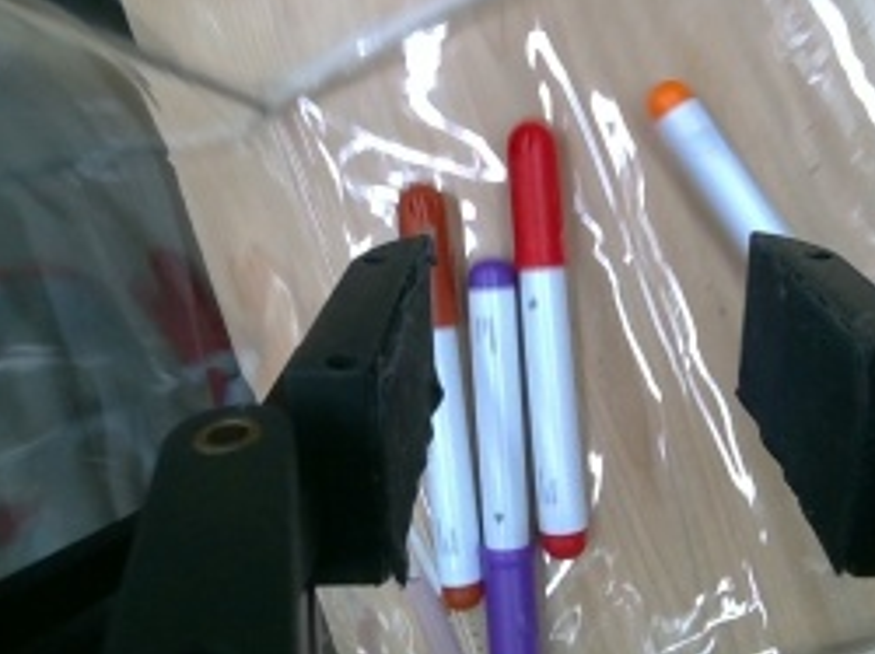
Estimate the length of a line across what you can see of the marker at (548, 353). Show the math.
True size ≈ 13.5 cm
Opposite edges: (529, 123), (565, 559)
Size in the image = √((565 − 529)² + (559 − 123)²) = 437 px
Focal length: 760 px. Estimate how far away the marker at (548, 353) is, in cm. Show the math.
Depth = focal length × true size / size in the image = 760 × 13.5 / 437 = 23.5 cm
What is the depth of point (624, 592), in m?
0.241
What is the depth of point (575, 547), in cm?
23.3
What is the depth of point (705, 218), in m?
0.242
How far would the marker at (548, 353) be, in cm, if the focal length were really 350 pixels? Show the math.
Depth = focal length × true size / size in the image = 350 × 13.5 / 437 = 10.8 cm
